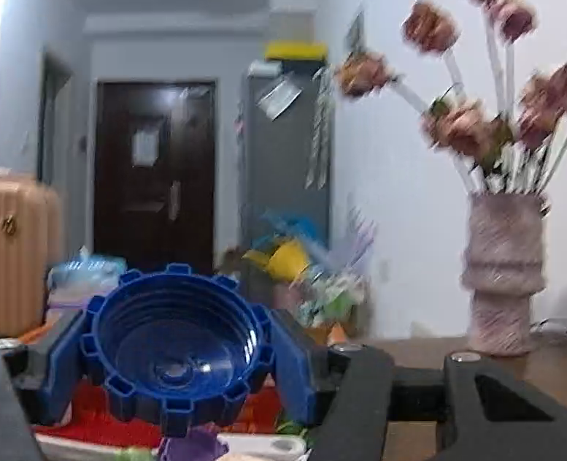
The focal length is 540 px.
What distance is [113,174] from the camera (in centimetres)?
481.4

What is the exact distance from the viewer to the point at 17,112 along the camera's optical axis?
120.95 inches

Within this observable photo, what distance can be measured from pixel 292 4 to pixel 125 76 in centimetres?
181.2

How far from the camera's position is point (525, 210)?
73.4 cm

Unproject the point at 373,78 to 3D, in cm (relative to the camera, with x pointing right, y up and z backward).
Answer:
(11.8, 18.8, -66.2)

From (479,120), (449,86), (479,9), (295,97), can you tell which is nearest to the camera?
(479,120)

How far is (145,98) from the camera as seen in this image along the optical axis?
4817mm

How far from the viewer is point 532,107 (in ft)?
2.15

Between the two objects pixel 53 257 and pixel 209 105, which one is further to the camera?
pixel 209 105

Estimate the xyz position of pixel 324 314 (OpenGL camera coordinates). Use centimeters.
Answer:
(17.6, -35.0, -226.6)

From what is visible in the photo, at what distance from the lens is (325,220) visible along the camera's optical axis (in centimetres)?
334.0

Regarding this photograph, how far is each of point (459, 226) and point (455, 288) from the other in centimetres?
16.6

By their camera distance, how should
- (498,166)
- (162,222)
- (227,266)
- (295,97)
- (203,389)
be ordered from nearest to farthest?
(203,389) → (498,166) → (295,97) → (227,266) → (162,222)

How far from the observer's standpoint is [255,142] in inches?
129.64

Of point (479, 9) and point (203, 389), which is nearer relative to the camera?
point (203, 389)

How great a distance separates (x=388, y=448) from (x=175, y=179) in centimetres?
459.4

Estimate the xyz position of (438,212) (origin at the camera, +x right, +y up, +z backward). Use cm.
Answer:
(46.9, 4.7, -159.7)

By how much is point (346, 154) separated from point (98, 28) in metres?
2.95

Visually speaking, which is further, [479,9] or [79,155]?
[79,155]

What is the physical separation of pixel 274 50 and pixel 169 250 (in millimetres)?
2215

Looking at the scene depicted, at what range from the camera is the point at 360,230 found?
2573 millimetres

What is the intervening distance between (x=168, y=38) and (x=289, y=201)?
245.1 cm

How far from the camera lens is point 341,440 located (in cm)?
7.2
